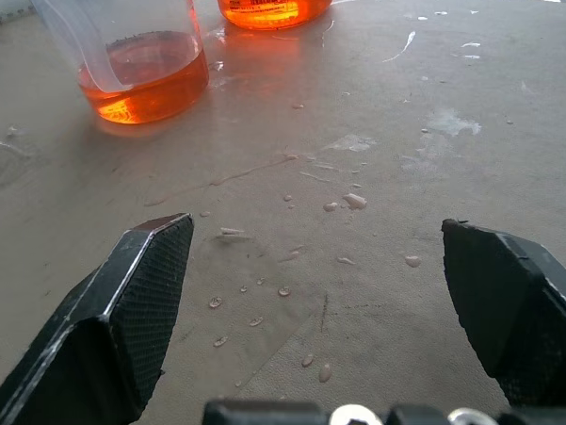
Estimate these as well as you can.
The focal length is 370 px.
viewer distance to pixel (x=191, y=369) ... 0.115 m
viewer distance to pixel (x=415, y=95) ... 0.201 m
viewer distance to pixel (x=289, y=220) ... 0.152 m
viewer distance to pixel (x=212, y=338) ... 0.122 m
